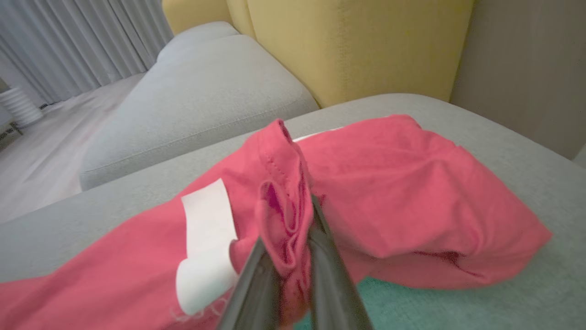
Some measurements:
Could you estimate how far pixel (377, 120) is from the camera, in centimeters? 22
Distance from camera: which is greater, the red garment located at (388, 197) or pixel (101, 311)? red garment located at (388, 197)
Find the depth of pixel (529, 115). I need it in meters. 0.40
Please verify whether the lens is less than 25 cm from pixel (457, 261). Yes.
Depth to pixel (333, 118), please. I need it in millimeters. 330
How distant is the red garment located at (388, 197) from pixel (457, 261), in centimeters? 5
